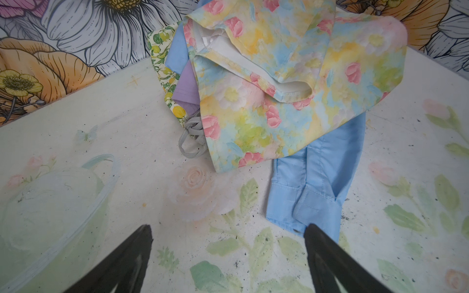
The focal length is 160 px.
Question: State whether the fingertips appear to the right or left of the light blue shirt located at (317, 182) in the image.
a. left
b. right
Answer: a.

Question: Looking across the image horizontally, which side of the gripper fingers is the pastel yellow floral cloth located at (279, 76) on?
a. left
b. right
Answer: b.

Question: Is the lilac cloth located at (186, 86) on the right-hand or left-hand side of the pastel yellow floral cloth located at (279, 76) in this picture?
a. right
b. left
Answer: b.

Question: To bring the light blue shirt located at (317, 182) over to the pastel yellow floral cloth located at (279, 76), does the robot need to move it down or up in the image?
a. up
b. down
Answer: a.

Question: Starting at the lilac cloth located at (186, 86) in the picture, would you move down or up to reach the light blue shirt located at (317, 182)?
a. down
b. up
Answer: a.

